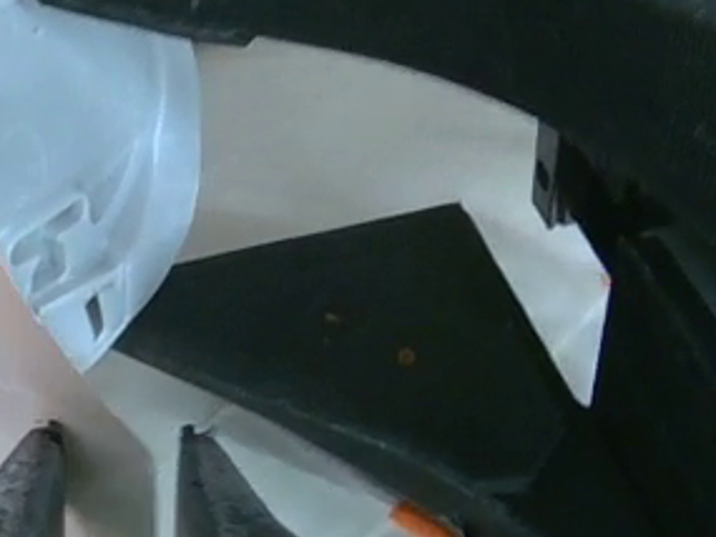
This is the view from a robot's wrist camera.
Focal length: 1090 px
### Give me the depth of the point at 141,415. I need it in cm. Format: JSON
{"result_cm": 21.5}

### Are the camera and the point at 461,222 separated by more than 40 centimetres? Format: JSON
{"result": false}

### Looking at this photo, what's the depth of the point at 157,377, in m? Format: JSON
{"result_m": 0.222}

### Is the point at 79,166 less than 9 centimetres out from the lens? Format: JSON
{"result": false}

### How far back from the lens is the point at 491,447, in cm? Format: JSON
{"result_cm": 18.6}

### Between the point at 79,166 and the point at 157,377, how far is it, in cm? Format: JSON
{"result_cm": 5.4}

